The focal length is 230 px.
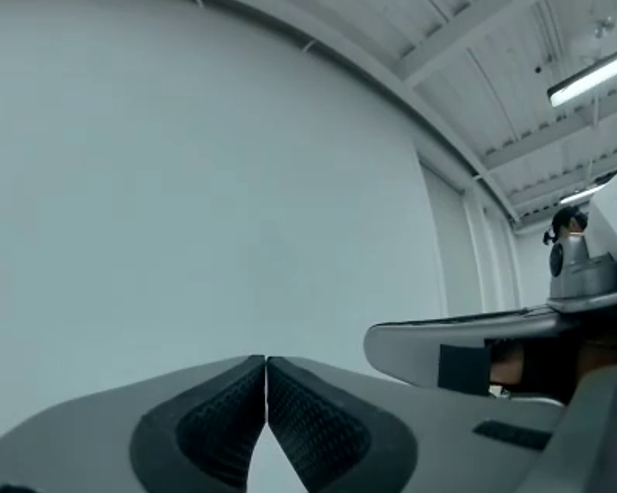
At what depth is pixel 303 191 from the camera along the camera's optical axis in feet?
2.69

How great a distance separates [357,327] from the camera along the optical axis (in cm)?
82.4

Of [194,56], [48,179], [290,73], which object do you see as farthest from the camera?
[290,73]

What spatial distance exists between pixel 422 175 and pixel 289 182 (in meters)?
1.21

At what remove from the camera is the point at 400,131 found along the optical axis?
5.197 feet

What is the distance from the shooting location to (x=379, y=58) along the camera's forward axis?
4.620ft

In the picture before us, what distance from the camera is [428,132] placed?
2.00m

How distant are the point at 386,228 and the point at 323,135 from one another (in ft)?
1.69

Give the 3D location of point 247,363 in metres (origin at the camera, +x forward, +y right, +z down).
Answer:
(0.096, -0.026, 0.053)

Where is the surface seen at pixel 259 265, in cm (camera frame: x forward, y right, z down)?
(64.3, -13.5, 5.5)

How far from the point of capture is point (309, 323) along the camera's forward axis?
701 mm

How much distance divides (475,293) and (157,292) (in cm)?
287.3

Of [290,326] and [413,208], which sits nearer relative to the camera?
[290,326]

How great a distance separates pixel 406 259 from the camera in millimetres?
1149

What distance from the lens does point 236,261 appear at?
602mm

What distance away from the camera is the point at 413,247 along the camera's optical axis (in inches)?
48.13

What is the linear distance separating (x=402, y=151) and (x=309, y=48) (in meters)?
0.88

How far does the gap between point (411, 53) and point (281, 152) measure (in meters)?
1.42

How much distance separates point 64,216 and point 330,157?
0.95m

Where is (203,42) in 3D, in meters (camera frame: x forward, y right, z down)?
(0.723, -0.399, -0.865)

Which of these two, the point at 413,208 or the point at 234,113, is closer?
the point at 234,113

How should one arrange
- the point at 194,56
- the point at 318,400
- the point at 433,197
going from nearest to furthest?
the point at 318,400, the point at 194,56, the point at 433,197

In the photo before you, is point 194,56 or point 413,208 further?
point 413,208
